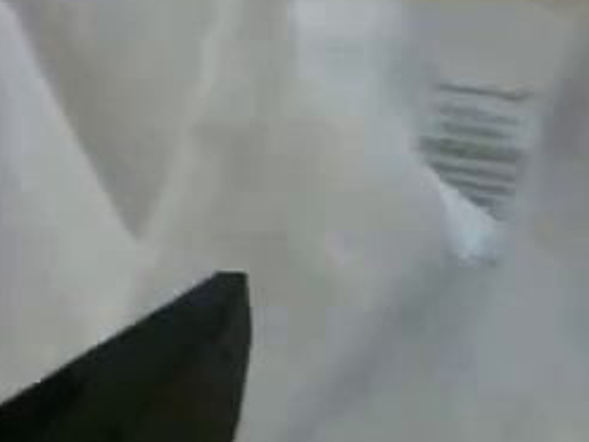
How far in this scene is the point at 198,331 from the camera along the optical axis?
3.41 inches

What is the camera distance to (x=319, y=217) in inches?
6.63

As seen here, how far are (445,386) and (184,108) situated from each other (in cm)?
8.6

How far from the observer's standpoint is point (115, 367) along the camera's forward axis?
7.7 centimetres

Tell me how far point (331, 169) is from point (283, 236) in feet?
0.058

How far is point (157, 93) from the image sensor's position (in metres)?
0.162

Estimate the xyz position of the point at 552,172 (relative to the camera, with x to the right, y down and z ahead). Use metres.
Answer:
(0.059, -0.011, 0.171)

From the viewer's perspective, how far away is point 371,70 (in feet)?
0.538

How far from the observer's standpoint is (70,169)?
164mm

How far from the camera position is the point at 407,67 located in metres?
0.164

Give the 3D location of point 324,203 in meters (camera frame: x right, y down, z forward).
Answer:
(0.007, -0.004, 0.168)

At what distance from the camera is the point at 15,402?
7.1 centimetres

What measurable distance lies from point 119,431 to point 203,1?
112mm

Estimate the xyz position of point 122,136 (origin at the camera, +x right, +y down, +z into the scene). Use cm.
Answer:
(-3.5, -1.8, 16.3)

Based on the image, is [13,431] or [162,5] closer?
[13,431]

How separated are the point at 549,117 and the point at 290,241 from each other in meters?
0.065

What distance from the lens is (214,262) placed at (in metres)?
0.169

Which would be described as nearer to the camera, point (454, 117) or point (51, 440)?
point (51, 440)

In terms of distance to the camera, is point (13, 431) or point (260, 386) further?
point (260, 386)

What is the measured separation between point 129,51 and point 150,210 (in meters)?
0.033

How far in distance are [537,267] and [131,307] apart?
91 mm
